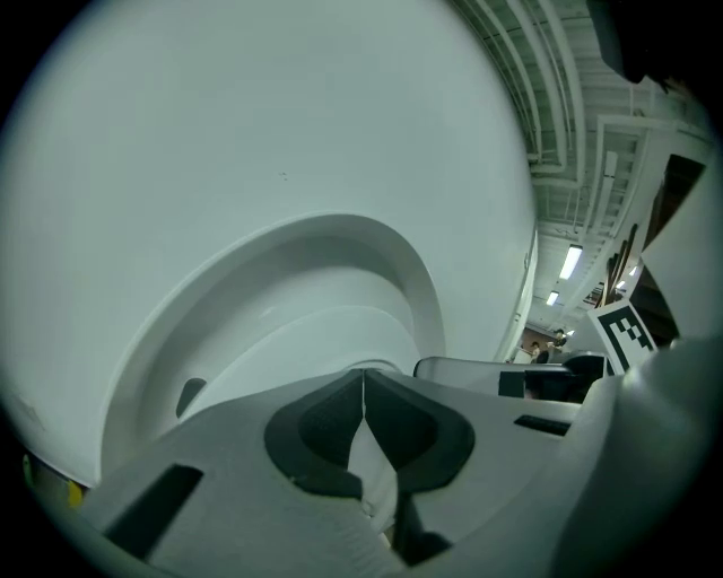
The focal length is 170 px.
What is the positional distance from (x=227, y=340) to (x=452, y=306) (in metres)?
0.390

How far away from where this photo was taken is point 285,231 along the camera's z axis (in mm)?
101

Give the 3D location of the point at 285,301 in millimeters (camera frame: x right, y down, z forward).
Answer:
(-61, 12, 129)

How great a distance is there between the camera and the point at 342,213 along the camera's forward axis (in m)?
0.120

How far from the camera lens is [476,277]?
0.416 meters

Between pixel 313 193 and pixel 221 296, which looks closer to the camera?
pixel 221 296

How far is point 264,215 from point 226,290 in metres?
0.063

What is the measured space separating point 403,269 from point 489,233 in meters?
0.422

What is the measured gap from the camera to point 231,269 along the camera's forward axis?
0.088 meters

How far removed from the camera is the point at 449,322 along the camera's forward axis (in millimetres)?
355

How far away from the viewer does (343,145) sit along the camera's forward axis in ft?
0.459

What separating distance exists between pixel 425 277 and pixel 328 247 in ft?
0.421

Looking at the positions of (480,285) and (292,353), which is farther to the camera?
(480,285)

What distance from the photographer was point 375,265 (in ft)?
0.626

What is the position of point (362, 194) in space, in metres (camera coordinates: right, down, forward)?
(0.001, -0.096, 0.165)

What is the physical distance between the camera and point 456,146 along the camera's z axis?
0.831 feet

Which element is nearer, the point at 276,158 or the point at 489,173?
the point at 276,158
